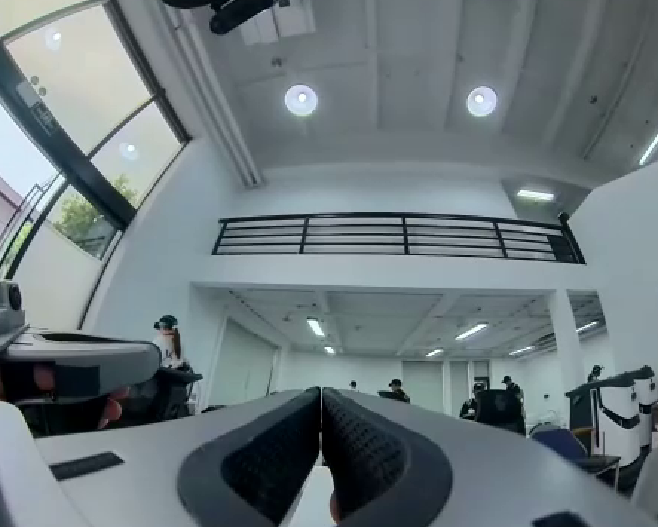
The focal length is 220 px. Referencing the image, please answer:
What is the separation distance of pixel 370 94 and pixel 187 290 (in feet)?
15.497

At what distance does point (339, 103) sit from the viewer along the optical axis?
397.1 cm

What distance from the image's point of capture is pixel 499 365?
19.641 ft

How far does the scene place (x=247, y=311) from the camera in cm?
455.0

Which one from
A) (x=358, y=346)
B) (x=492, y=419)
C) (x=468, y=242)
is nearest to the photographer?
(x=492, y=419)

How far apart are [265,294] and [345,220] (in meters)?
1.863

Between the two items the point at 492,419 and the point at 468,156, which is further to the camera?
the point at 468,156

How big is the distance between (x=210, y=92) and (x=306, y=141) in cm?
214.9

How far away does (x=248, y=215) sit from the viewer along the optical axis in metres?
3.941

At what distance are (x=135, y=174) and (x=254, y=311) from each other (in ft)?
11.117

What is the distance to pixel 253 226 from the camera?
361.4 centimetres

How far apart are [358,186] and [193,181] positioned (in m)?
2.742

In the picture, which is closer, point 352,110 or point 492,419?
point 492,419

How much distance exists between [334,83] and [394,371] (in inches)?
300.86

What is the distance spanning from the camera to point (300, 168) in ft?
13.491

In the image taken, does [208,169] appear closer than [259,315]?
Yes

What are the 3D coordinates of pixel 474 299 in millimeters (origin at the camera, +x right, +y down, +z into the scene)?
(2373, 548, 3248)

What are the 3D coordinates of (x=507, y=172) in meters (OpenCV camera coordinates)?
(3.461, -1.823, 3.587)

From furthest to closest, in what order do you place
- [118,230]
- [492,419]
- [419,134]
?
[419,134] → [118,230] → [492,419]

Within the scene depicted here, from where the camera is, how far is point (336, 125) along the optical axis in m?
4.363

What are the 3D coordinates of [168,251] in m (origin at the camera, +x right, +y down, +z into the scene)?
(-2.154, -0.191, 2.630)

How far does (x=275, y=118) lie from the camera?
4.217 metres

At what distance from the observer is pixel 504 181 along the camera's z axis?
150.18 inches
